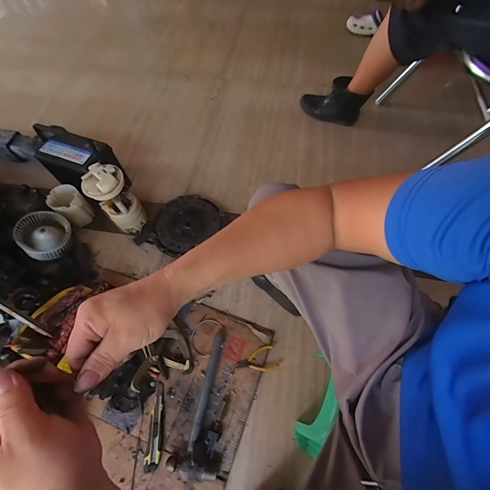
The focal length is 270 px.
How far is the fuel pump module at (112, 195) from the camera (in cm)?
88.4
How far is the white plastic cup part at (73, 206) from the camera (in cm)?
94.8
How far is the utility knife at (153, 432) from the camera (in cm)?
69.0
